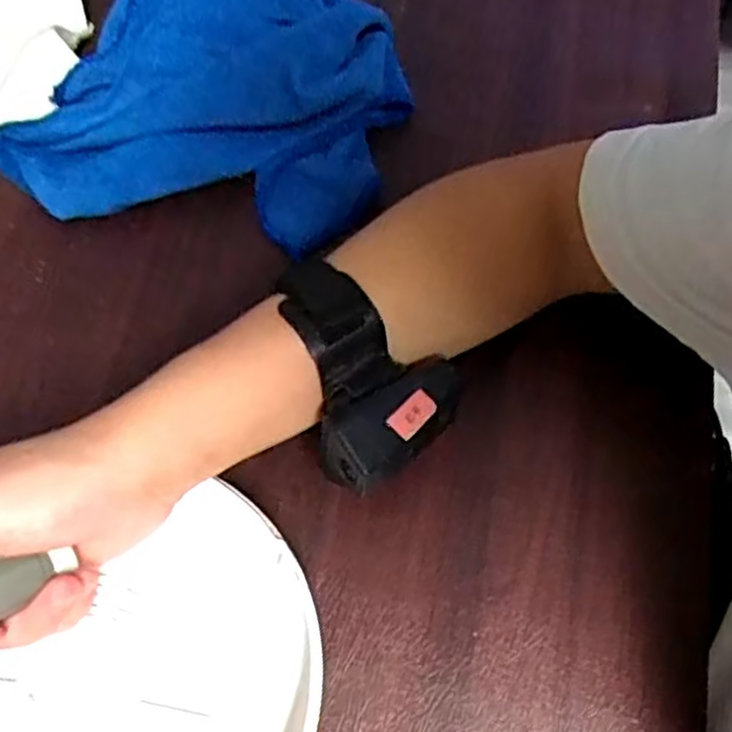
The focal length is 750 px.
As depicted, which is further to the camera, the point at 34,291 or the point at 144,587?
the point at 34,291

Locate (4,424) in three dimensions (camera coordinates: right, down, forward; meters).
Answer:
(-0.185, 0.031, 0.398)

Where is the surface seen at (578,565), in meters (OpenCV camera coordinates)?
(0.101, 0.094, 0.341)

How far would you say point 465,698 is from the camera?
1.040 feet

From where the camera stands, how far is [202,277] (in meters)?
0.435

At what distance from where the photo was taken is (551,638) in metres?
0.325

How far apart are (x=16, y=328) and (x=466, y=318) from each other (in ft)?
0.807

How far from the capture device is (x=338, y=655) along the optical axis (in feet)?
1.086

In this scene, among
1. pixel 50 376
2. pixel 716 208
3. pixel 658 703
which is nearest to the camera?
pixel 716 208

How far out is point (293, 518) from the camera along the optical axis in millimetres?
360

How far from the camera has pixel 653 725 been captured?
12.00 inches

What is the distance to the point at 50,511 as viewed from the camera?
0.266m

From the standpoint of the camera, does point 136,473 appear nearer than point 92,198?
Yes

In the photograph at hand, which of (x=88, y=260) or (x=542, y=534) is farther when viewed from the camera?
(x=88, y=260)

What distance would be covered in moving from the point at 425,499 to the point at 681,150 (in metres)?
0.190

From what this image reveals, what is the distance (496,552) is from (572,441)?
0.069 meters

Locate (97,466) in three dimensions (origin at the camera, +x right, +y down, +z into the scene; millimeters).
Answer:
(-96, 37, 274)

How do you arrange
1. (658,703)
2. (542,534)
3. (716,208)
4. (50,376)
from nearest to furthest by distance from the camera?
1. (716,208)
2. (658,703)
3. (542,534)
4. (50,376)

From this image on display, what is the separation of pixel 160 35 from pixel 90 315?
0.160m

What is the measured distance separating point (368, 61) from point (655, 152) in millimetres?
215

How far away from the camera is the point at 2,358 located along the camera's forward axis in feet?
1.356

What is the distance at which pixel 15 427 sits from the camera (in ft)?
1.306

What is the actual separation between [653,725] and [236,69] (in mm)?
394
